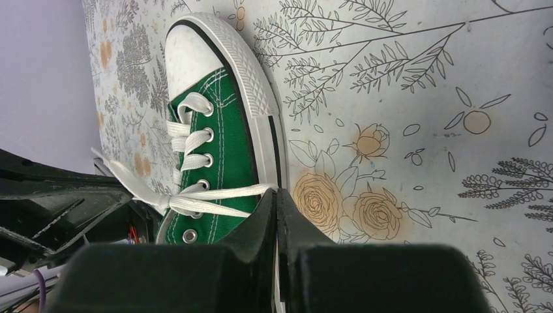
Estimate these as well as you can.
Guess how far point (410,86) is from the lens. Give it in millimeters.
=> 127 millimeters
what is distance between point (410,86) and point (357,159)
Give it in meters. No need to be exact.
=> 0.05 meters
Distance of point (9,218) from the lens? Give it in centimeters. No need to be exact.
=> 21 centimeters
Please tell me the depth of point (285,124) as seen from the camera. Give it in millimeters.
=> 189 millimeters
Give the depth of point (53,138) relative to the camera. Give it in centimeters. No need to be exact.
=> 64 centimeters
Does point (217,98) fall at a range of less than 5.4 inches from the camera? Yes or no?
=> no
